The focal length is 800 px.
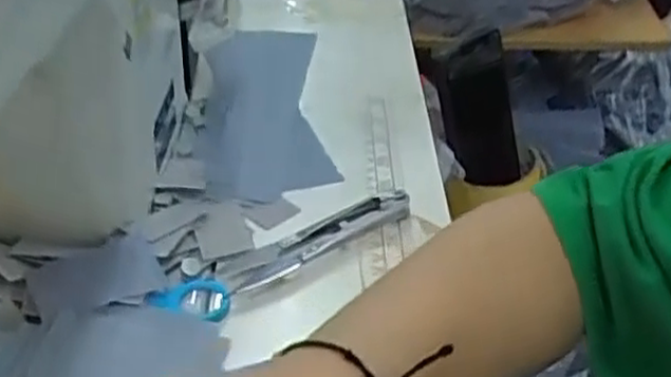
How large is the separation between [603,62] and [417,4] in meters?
0.196

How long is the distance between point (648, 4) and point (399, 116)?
0.372 m

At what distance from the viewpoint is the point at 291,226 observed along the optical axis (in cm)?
41.8

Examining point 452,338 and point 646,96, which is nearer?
point 452,338

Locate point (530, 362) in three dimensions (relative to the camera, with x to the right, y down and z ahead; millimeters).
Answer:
(81, 73, 335)

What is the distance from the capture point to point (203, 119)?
1.631ft

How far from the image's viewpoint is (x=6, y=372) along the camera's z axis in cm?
31.7

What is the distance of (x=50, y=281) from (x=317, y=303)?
0.400ft

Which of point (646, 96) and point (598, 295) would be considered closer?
point (598, 295)

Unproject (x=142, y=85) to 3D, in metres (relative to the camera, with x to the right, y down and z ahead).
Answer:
(-0.095, -0.051, 0.397)

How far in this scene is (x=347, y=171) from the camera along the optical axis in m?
0.471

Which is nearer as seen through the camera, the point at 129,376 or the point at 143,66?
the point at 129,376

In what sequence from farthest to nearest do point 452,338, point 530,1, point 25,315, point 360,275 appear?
1. point 530,1
2. point 360,275
3. point 25,315
4. point 452,338

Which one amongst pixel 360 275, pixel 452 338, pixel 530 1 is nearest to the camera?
pixel 452 338

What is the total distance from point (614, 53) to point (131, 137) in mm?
532

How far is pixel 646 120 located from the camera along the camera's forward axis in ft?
2.383

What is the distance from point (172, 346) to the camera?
13.48 inches

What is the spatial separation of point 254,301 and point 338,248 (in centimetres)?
5.1

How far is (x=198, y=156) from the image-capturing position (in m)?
0.477

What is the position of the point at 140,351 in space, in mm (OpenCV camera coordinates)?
(-81, 67, 334)

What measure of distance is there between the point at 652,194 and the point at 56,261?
0.868ft

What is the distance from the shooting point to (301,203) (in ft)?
1.433

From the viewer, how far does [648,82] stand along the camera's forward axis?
29.20 inches
